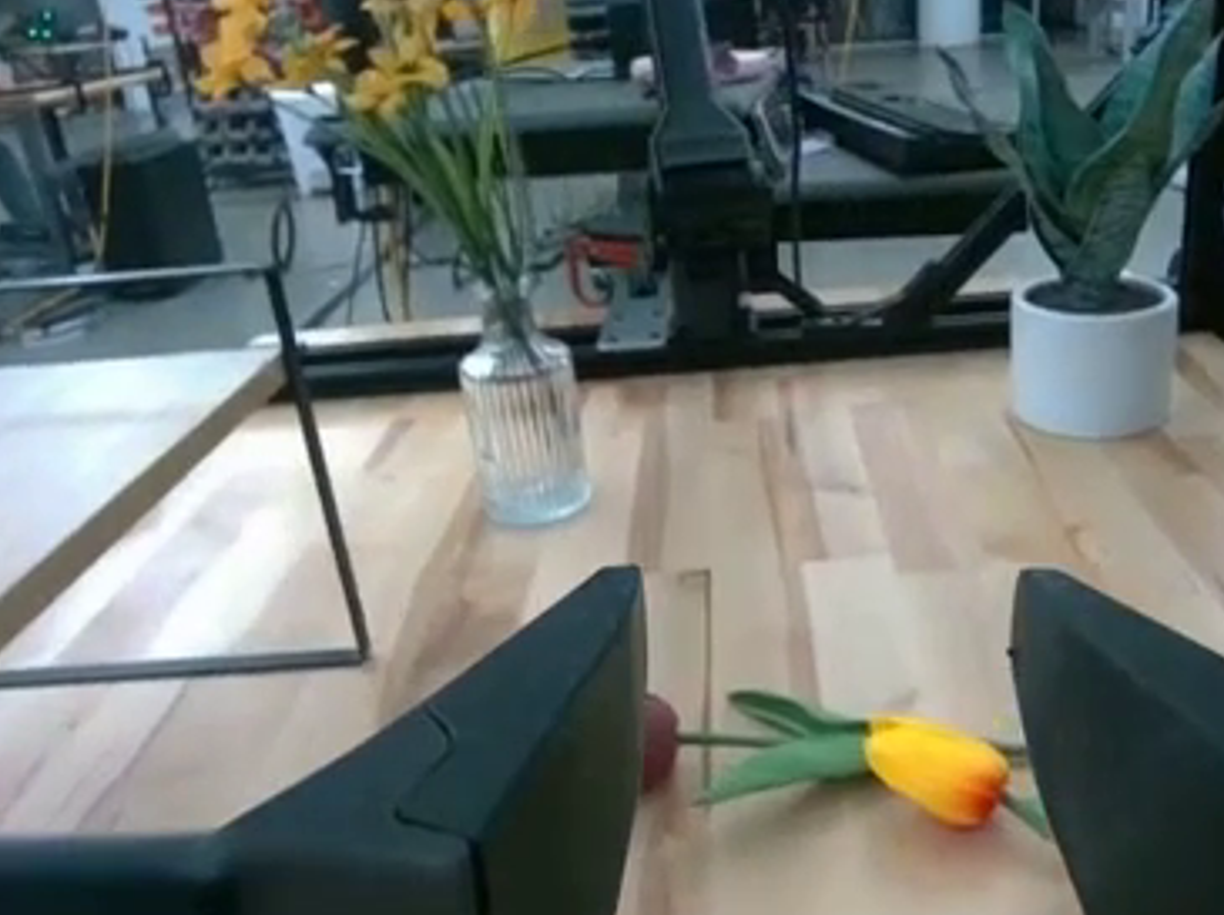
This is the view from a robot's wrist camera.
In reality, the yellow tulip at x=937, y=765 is 2.8 cm wide.
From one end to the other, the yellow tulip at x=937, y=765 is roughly 5.2 cm.
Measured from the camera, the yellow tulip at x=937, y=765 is 38.4 cm away.
